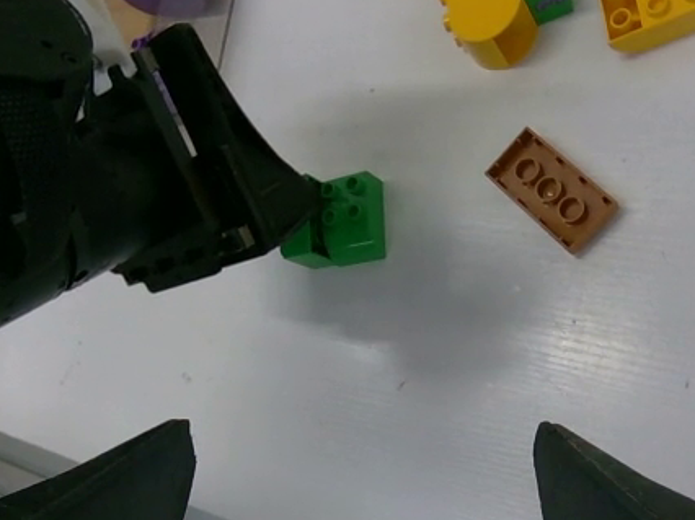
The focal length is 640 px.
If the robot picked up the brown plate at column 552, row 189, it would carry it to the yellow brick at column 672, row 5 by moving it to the right in the frame.
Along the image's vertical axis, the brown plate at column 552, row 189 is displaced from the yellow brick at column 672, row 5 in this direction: down.
